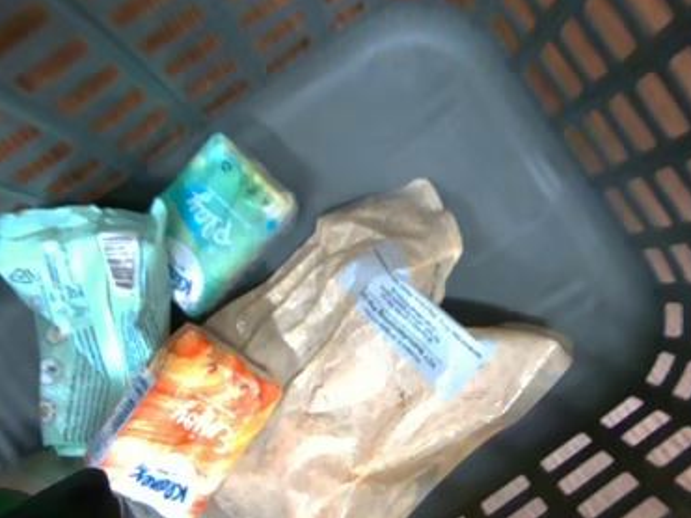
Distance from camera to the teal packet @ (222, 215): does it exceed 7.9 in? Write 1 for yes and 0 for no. 1
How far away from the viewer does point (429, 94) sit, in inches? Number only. 12.0
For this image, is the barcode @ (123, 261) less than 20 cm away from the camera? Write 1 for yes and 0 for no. 0
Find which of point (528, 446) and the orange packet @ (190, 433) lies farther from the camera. point (528, 446)
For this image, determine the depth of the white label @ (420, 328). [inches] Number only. 10.0
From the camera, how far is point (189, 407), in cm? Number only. 25.8
